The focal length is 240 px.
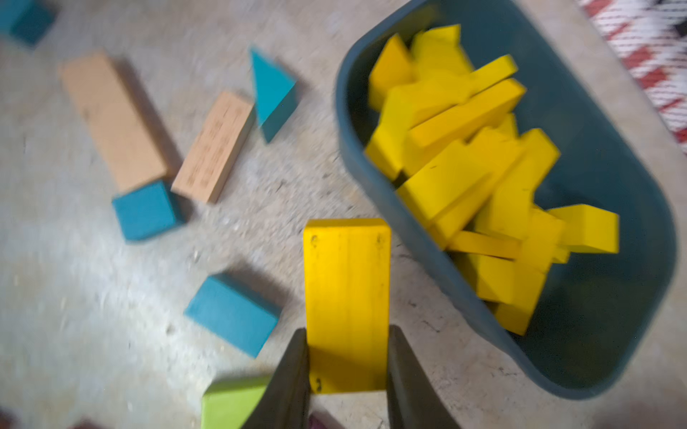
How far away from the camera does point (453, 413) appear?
0.616 feet

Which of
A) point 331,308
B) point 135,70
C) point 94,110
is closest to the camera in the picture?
point 331,308

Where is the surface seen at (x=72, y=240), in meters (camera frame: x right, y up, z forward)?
(-0.180, -0.018, 0.158)

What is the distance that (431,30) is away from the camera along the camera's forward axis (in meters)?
0.182

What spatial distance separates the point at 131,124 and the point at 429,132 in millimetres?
195

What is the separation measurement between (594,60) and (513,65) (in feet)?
0.619

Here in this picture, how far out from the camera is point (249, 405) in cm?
15.1

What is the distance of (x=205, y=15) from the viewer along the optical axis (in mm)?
194

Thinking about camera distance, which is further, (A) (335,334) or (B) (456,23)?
(B) (456,23)

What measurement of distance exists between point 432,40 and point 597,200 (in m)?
0.174

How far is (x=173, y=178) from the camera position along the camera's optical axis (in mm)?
170

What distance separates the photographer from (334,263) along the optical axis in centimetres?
7.9

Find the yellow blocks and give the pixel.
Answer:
(464, 148)

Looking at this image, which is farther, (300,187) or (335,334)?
(300,187)

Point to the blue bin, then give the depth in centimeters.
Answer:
(613, 334), 15.6 centimeters

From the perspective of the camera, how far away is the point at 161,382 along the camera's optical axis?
6.16 inches

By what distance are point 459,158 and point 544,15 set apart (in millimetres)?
254

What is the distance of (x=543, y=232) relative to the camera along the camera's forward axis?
187 mm

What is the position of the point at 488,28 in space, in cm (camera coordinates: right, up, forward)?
(10.6, 12.7, 17.9)
